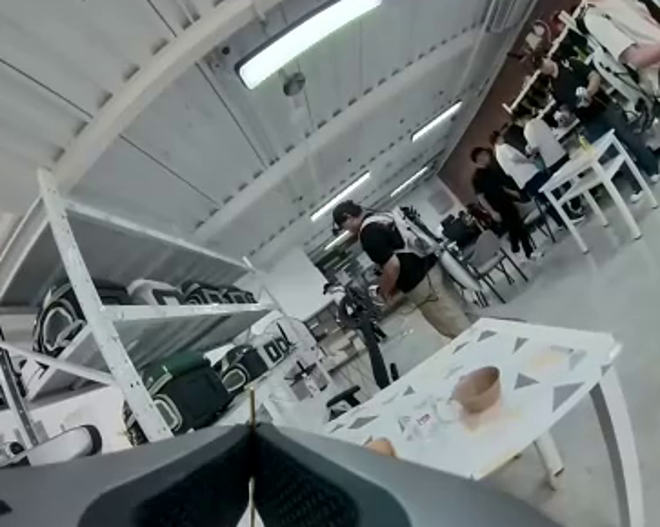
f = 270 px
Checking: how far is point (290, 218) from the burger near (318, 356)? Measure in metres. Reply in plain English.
I can't tell, because I don't see any burger.
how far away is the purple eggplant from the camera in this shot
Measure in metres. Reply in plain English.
There isn't a purple eggplant in this view.
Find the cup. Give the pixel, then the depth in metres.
(475, 384), 0.6 meters
